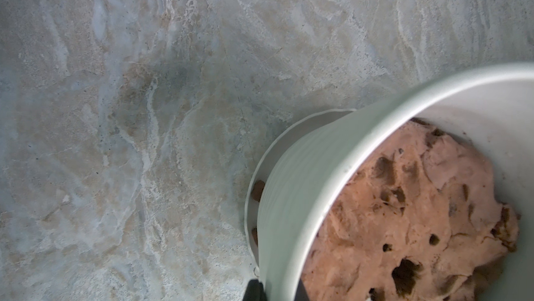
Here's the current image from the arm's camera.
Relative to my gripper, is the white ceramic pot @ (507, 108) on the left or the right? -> right
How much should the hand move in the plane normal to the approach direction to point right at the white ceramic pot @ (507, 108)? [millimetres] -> 99 to the right and 69 up
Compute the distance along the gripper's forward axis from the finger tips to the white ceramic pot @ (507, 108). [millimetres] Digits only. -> 29
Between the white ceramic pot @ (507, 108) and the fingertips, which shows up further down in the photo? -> the fingertips
